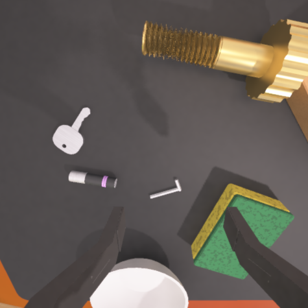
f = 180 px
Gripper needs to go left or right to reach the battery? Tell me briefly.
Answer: Left.
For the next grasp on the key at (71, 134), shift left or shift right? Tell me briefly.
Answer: Left!
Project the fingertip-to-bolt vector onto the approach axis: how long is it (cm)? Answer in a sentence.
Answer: That'd be 3.2 cm.
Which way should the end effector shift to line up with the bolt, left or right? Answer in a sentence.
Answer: For the bolt, it's right.
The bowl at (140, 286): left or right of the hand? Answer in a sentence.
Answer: For the bowl, it's left.
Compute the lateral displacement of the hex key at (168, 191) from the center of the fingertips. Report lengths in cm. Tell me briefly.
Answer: 0.2 cm to the left.
